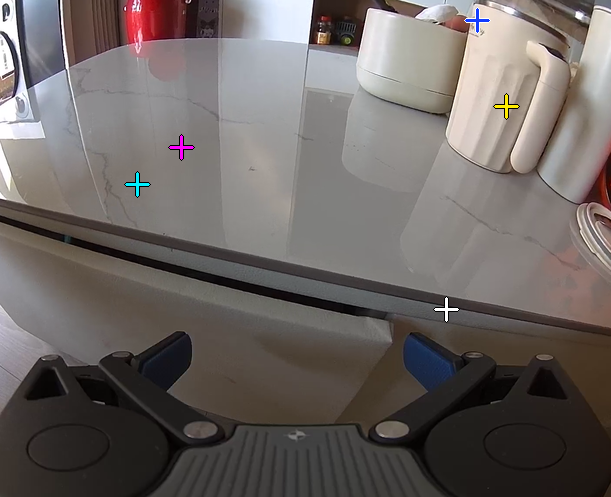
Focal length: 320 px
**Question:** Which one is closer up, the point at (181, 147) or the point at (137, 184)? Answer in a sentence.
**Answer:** Comparing the point at (181, 147) with the point at (137, 184), the nearer to the camera is the point at (137, 184).

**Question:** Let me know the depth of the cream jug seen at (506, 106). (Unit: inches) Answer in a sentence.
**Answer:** Along the camera's viewing axis, the cream jug seen at (506, 106) is 8.3 inches out.

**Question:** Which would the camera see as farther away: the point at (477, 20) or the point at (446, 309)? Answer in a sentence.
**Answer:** Of the point at (477, 20) and the point at (446, 309), the one farther from the camera is the point at (477, 20).

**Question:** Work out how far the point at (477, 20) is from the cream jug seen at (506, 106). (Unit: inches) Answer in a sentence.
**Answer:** The distance from the point at (477, 20) to the cream jug seen at (506, 106) is 3.3 inches.

